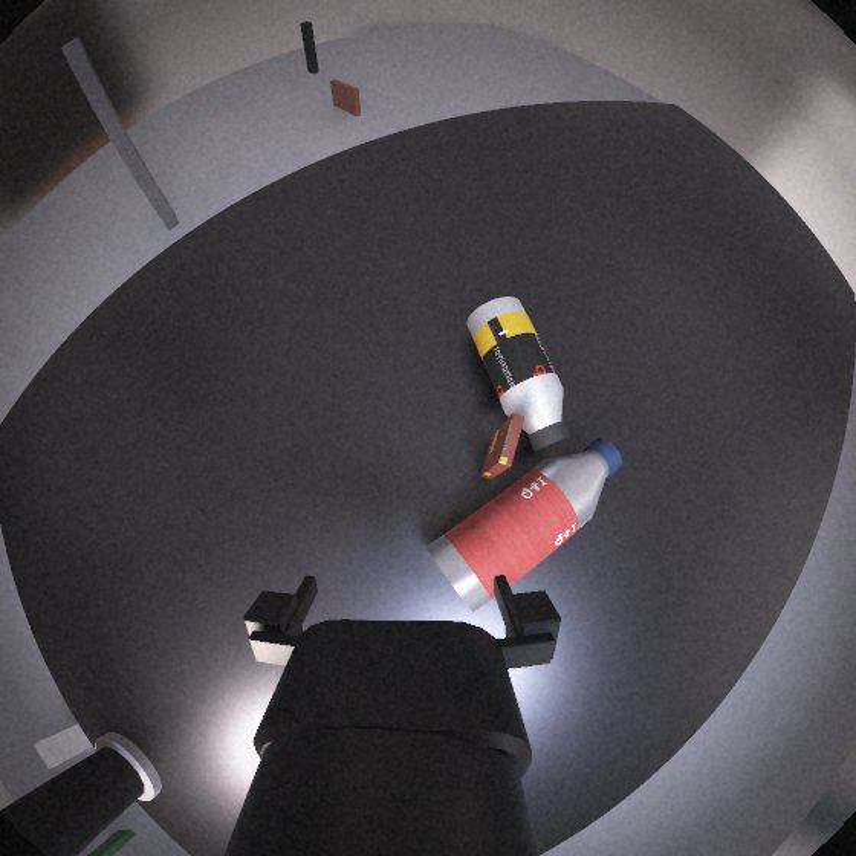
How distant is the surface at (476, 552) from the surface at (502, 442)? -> 7.2 cm
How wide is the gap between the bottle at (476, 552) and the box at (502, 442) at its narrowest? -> 1.2 cm
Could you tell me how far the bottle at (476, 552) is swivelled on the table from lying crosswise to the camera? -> 35 degrees
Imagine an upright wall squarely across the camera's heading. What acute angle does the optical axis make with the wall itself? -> 16 degrees
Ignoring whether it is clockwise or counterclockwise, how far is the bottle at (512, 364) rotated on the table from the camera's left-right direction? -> 71 degrees
